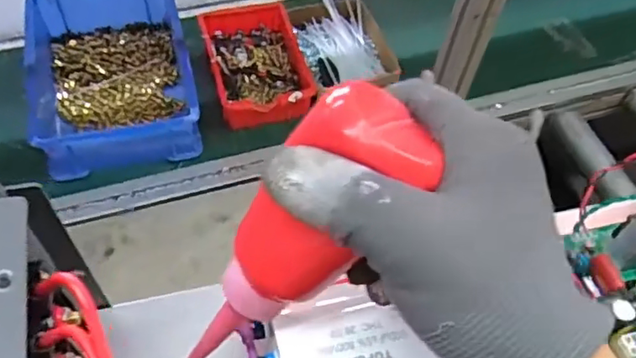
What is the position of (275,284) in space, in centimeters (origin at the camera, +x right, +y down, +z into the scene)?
(-1.6, 4.0, 21.4)

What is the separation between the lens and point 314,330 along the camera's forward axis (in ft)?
0.81

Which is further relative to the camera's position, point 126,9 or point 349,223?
point 126,9

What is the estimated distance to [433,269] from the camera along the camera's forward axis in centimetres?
17.3

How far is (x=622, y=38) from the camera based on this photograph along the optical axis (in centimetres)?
102.4

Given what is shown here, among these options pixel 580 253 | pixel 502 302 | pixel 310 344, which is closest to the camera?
pixel 502 302

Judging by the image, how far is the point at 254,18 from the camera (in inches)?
35.41

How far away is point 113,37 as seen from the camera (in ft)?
2.94

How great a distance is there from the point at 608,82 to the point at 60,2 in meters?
0.88

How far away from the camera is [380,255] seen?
0.18 m

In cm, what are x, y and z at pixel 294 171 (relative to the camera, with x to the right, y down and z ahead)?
(-0.8, -0.2, 18.5)

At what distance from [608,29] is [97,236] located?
928 mm

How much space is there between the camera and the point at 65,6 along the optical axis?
867 millimetres

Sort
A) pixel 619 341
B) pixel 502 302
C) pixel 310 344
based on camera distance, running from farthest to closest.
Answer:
pixel 619 341 → pixel 310 344 → pixel 502 302

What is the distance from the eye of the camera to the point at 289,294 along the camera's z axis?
0.21 metres

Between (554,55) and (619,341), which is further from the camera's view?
(554,55)

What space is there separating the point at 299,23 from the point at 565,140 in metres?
0.46

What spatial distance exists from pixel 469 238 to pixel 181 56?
738 mm

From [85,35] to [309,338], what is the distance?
79.4cm

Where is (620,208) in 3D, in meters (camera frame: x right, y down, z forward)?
(0.181, 0.018, 0.342)

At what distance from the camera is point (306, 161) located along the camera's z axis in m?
0.18

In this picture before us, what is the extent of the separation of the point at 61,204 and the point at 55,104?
0.483 ft
